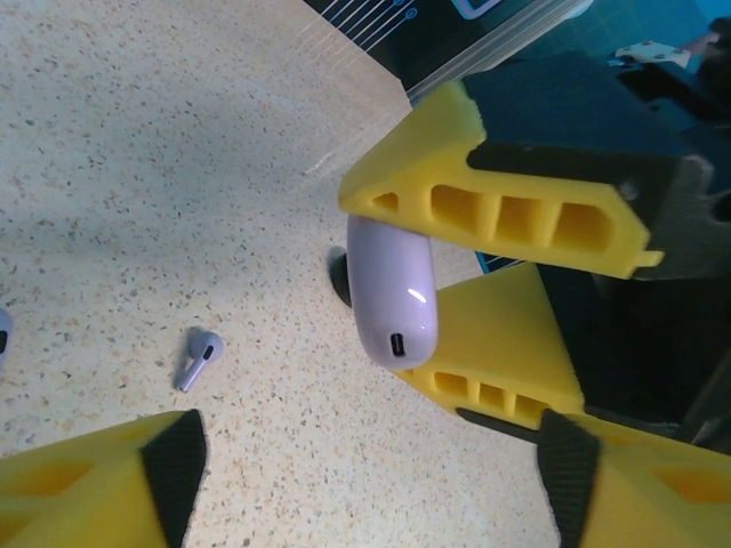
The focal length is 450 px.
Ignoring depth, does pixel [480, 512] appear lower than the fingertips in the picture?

yes

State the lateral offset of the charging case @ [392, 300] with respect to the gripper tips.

right: 0.4 cm

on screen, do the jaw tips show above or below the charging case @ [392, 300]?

below

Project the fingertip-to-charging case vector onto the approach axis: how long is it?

2.0 cm

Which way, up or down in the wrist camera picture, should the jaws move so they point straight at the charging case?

up

